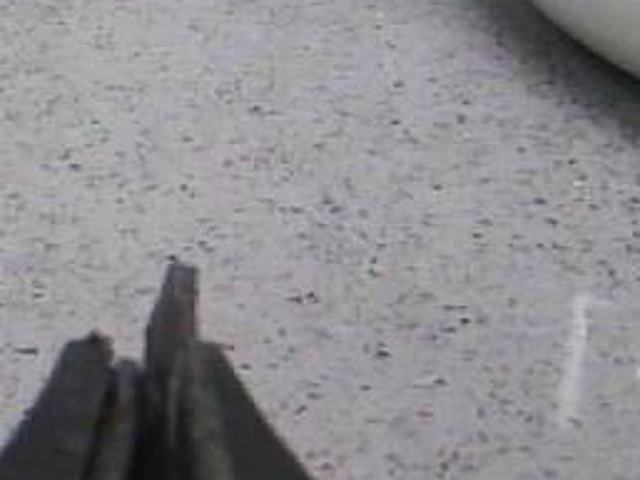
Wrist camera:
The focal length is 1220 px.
Input: Which one is closer to the lens, the point at 220,471 or the point at 638,21, in this image?
a) the point at 220,471
b) the point at 638,21
Output: a) the point at 220,471
Input: Tell me how far it is between the point at 638,21 and the point at 220,471.
a) 0.102 m
b) 0.217 m
c) 0.048 m
d) 0.463 m
Output: b) 0.217 m
Input: How much further from the lens than the point at 466,416 is the point at 546,264?
a) 0.088 m
b) 0.129 m
c) 0.060 m
d) 0.041 m
Output: d) 0.041 m
Input: The point at 534,130 and the point at 51,312: distance?
a) 0.458 m
b) 0.201 m
c) 0.134 m
d) 0.304 m
Output: c) 0.134 m
Input: Tell me the distance from the viewpoint to the point at 51,312.
a) 0.219 m
b) 0.103 m
c) 0.048 m
Output: a) 0.219 m
Input: Give me the depth of the point at 407,177.
a) 0.478 m
b) 0.835 m
c) 0.274 m
d) 1.459 m
Output: c) 0.274 m
Input: Please tell me the depth of the point at 534,130 as seen from the camera.
a) 0.300 m
b) 0.144 m
Output: a) 0.300 m
